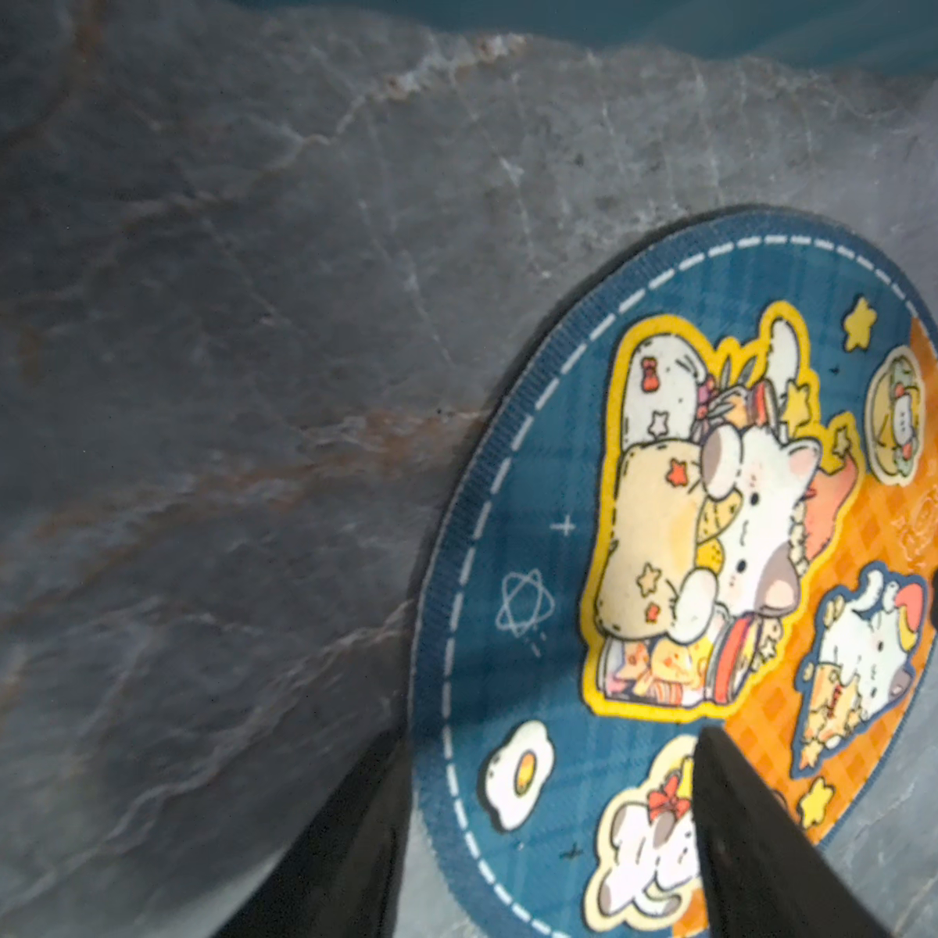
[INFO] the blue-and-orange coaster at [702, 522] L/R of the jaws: right
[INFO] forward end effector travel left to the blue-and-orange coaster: 1.4 inches
